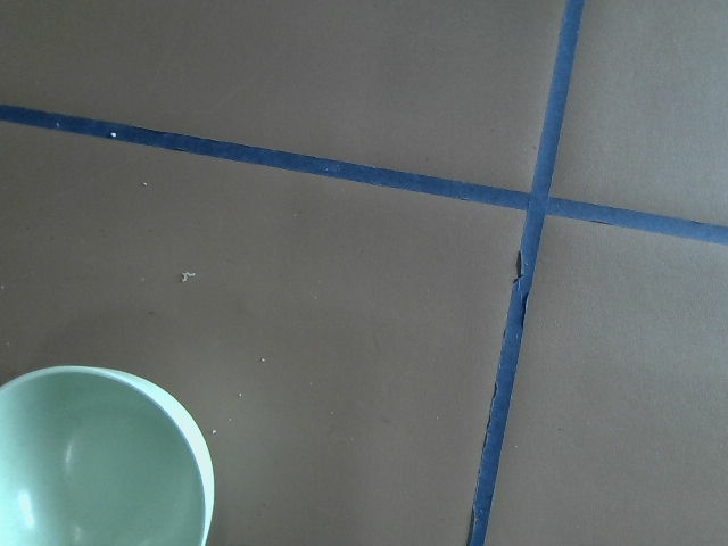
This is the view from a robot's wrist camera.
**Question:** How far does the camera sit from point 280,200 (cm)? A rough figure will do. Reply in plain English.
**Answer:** From where the picture was taken, point 280,200 is about 31 cm away.

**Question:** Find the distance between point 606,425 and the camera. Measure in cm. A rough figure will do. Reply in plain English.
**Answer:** From the lens, point 606,425 is about 30 cm away.

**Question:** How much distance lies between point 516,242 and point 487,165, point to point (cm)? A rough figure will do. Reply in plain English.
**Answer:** Taking depth into account, point 516,242 and point 487,165 are 5 cm apart.

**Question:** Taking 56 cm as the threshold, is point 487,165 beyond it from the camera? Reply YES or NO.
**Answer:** NO

